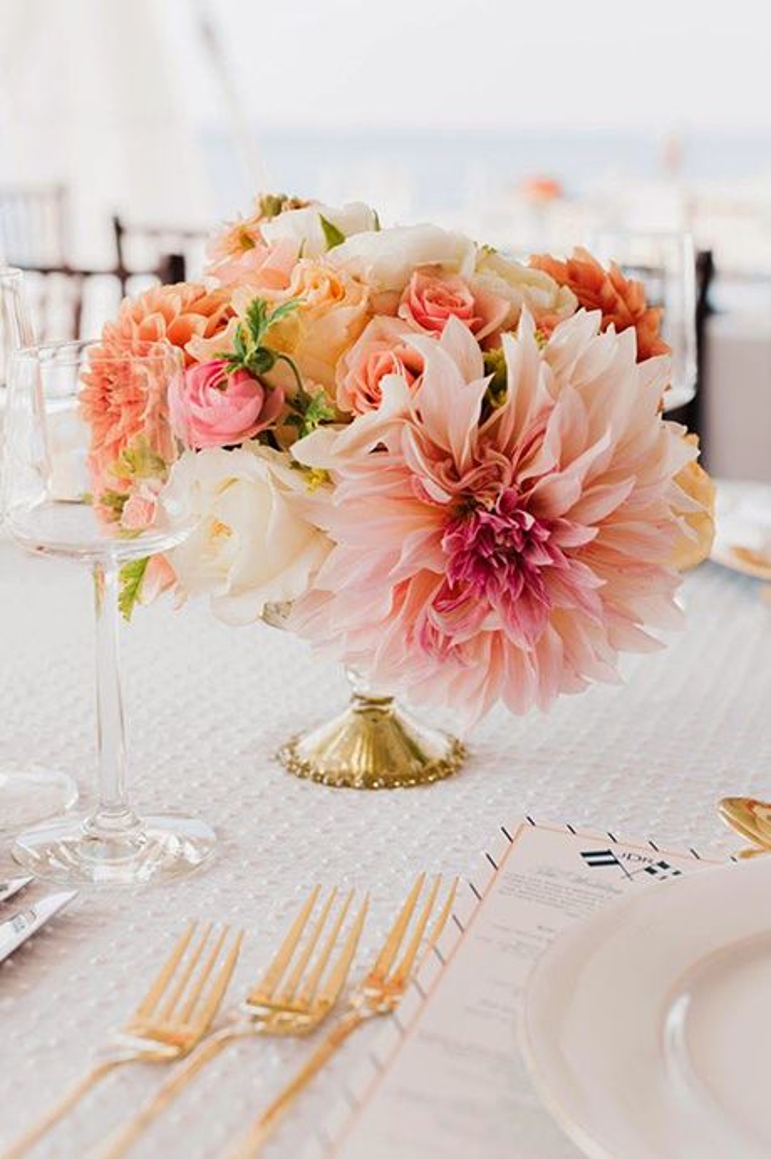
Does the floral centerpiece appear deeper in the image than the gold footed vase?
No.
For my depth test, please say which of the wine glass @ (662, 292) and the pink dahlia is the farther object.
wine glass
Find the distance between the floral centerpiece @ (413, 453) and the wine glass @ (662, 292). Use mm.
474
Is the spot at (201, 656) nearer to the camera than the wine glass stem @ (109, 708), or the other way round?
wine glass stem @ (109, 708)
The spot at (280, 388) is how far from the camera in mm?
957
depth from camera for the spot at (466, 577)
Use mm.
910
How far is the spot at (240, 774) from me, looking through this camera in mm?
1063
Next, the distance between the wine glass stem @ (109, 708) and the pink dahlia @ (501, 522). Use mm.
191
